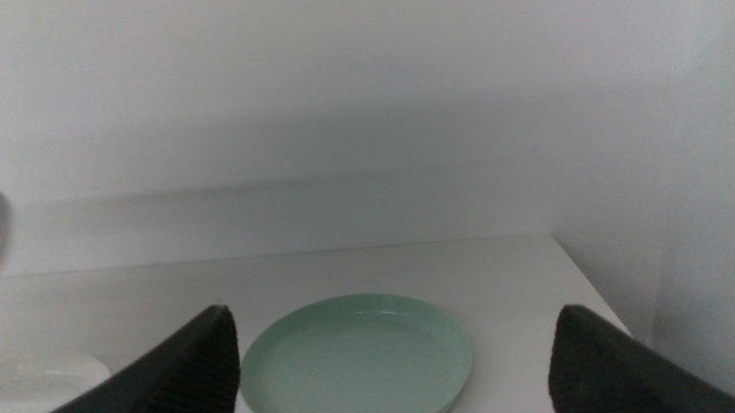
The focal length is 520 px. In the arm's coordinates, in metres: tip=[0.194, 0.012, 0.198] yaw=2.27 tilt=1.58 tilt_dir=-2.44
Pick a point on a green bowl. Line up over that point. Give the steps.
Green bowl: pixel (357, 356)
Going straight down, the gripper lands: below the picture
Offset right in the picture ≈ -0.026 m
Offset up in the picture ≈ 0.282 m
Picture right, in the arm's axes = (cos(yaw), sin(yaw)) = (cos(2.27), sin(2.27)) = (-0.644, 0.765)
Picture up, in the arm's axes = (-sin(yaw), cos(yaw)) = (-0.765, -0.644)
Move = offset right × picture right + offset up × picture up = -0.026 × (-0.644, 0.765) + 0.282 × (-0.765, -0.644) = (-0.199, -0.201) m
Target = tip + move = (0.194, 0.012) + (-0.199, -0.201) = (-0.005, -0.189) m
Length of the move = √((-0.199)² + (-0.201)²) = 0.283 m
Lined up before the move (within 0.02 m)? 0.283 ≥ 0.02, so no
